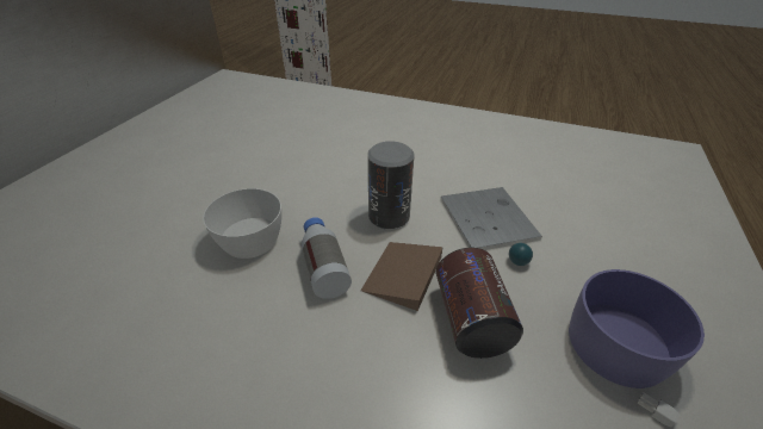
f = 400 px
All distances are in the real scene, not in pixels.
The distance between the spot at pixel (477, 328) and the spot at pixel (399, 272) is 6.0 inches.
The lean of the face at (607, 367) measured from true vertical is 6°.
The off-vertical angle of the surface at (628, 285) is 2°.
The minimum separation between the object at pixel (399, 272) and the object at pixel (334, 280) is 0.7 inches.
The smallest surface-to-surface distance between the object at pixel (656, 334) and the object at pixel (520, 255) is 3.2 inches.
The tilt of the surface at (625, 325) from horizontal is 0°.
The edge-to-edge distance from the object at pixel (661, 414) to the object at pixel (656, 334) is 0.3 inches.
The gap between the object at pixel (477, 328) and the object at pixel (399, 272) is 0.4 inches.
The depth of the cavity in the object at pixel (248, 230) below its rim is 1.9 inches.
